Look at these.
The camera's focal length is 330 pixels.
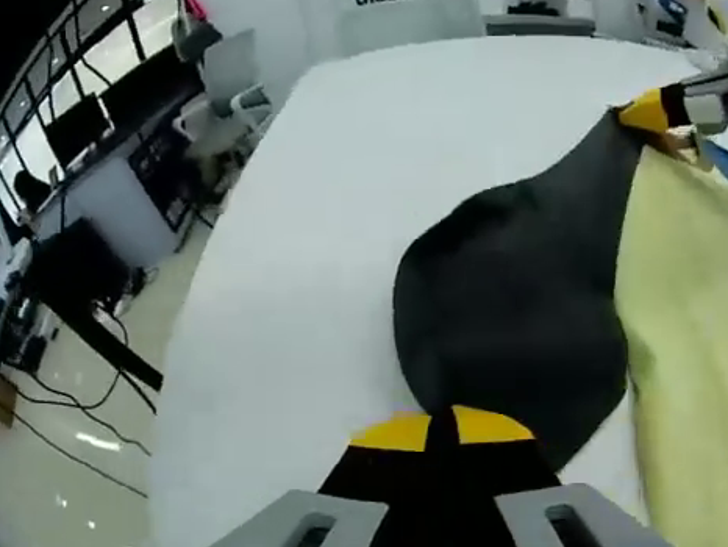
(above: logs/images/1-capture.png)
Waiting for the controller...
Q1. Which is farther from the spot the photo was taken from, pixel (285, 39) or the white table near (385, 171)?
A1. pixel (285, 39)

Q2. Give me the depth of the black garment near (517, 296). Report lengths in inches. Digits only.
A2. 5.7

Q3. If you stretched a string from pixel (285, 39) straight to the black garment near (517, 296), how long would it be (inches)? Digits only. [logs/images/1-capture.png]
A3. 95.8

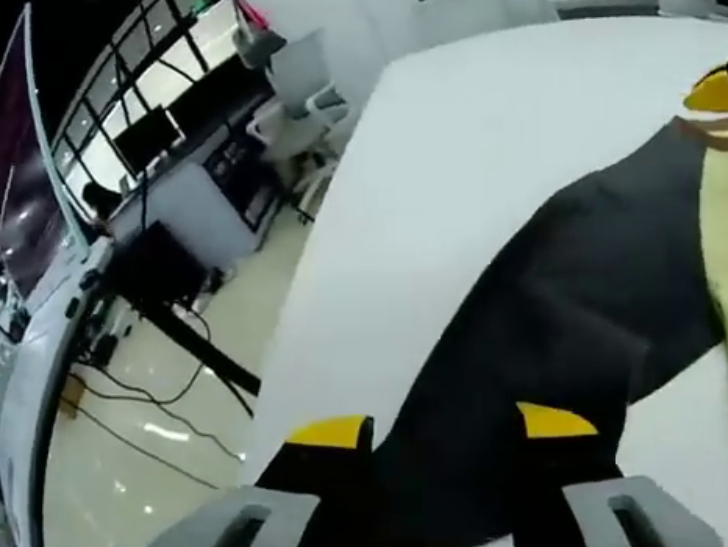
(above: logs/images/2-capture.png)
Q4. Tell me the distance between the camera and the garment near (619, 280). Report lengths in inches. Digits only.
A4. 5.3

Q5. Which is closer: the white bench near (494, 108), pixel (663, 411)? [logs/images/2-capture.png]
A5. pixel (663, 411)

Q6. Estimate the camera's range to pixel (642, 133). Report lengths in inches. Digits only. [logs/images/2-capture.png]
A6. 7.9

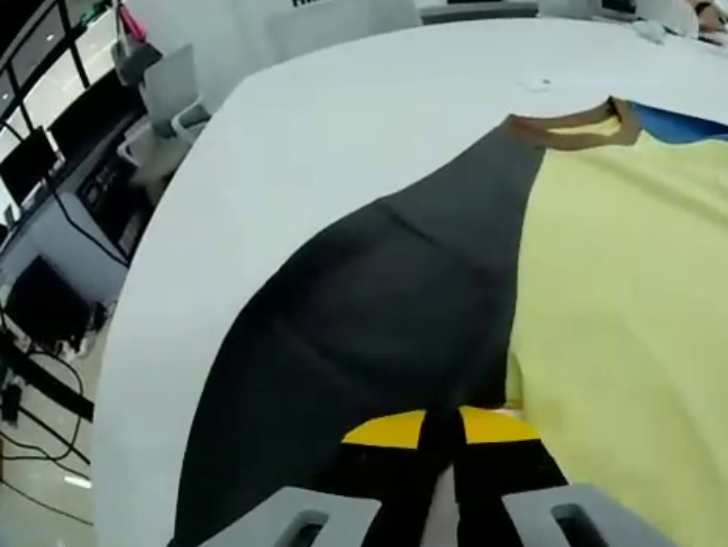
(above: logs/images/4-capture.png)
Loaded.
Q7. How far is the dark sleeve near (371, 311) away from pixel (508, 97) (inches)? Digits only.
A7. 11.4

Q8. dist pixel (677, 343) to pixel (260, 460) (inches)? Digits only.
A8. 7.8

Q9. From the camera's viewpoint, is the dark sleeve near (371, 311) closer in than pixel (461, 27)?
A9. yes

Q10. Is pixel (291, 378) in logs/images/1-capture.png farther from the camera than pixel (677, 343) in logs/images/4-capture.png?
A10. yes

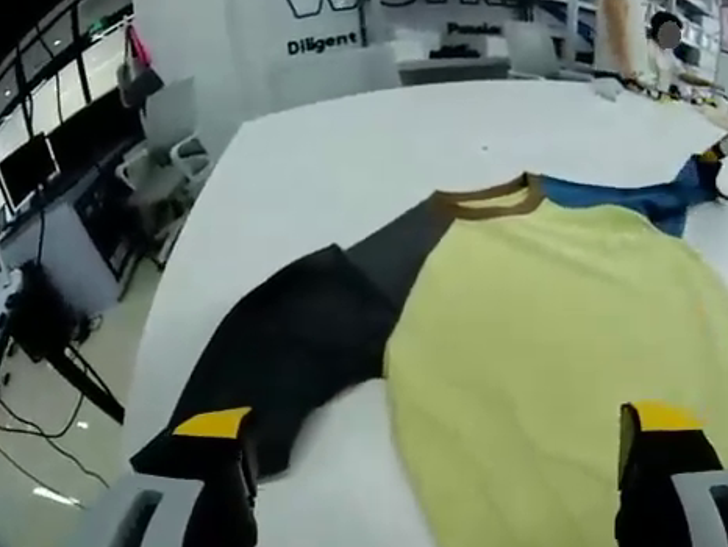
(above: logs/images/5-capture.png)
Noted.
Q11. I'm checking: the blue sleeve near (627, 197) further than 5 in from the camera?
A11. yes

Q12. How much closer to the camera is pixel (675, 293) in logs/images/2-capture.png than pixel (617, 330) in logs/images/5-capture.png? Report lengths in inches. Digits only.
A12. 3.2

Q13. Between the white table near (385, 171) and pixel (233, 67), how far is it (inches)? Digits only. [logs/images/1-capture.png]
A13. 72.2

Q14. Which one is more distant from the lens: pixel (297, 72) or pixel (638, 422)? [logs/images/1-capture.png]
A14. pixel (297, 72)

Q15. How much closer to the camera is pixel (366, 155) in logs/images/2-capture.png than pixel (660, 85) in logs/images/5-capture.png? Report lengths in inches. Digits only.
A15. 17.4

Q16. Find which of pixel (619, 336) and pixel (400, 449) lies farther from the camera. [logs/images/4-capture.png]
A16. pixel (619, 336)

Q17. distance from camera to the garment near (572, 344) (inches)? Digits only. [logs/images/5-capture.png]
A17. 7.8

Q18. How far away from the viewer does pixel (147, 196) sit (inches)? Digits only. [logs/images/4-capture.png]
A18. 66.4

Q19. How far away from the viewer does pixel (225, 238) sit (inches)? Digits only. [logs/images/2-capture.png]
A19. 73.4

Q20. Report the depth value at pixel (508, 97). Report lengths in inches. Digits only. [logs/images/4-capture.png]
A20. 11.6

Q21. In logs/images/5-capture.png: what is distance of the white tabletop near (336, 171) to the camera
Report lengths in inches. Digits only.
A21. 19.0

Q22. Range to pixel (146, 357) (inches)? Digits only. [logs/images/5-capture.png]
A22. 10.7

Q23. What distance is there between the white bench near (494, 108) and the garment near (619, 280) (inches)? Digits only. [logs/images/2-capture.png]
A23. 11.3

